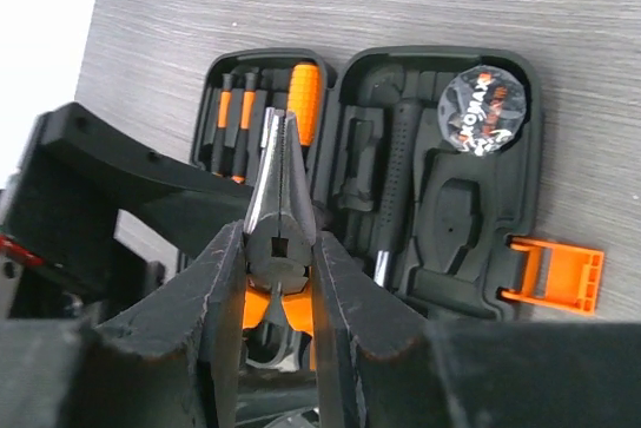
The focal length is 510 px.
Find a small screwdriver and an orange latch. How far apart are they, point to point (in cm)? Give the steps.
Small screwdriver: at (229, 77), depth ≈ 45.7 cm
Orange latch: at (568, 292), depth ≈ 28.7 cm
Difference across the image ≈ 26.4 cm
Depth difference = 45.7 − 28.7 = 17.0 cm
Distance = √(difference across the image² + depth difference²) = √(26.4² + 17.0²) = 31.4 cm
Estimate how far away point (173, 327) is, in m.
0.077
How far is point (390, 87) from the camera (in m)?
0.372
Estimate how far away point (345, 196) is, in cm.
37.5
